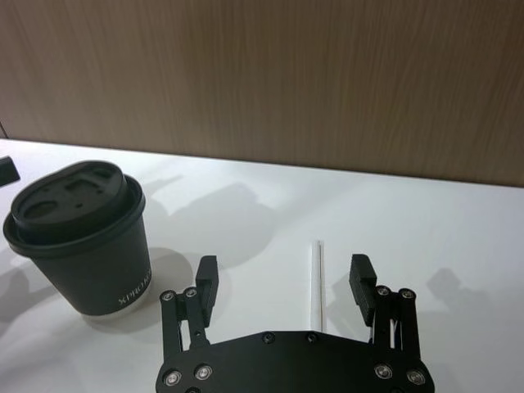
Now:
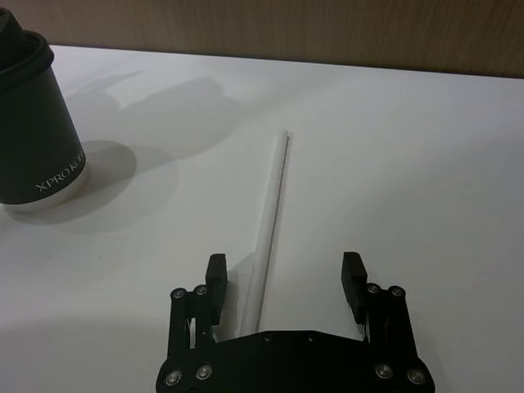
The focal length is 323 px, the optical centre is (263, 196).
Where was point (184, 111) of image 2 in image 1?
[225, 218]
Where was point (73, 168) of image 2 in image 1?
[145, 281]
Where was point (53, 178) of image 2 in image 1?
[132, 293]
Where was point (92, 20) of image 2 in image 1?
[138, 131]
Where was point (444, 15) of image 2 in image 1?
[438, 138]
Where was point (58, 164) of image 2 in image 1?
[135, 281]
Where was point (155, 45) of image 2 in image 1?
[192, 151]
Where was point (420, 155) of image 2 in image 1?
[433, 261]
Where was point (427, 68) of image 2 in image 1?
[428, 175]
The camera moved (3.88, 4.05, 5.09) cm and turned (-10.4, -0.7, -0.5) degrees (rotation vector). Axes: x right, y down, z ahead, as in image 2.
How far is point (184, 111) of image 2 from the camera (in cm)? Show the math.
Same point in image 1: (225, 218)
Lens distortion: small
Corrected for the turn = (225, 218) rotated by (10.4, 0.7, 0.5) degrees = (229, 159)
Parallax in y = 159 - 111 = 48 px
Pixels from centre = 159 - 196 = -37 px
Depth = (focal length * move down - pixels from centre * move ahead) / parallax = (323 * 4.05 - (-37) * 5.09) / 48 = (1308.15 - (-188.33)) / 48 = 1496.48 / 48 = 31.2 cm
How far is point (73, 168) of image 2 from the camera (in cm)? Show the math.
Same point in image 1: (145, 281)
Lens distortion: small
Corrected for the turn = (145, 281) rotated by (10.4, 0.7, 0.5) degrees = (152, 219)
Parallax in x = 152 - 73 = 79 px
Pixels from centre = 152 - 263 = -111 px
Depth = (focal length * move right - pixels from centre * move ahead) / parallax = (323 * 3.88 - (-111) * 5.09) / 79 = (1253.24 - (-564.99)) / 79 = 1818.23 / 79 = 23.0 cm
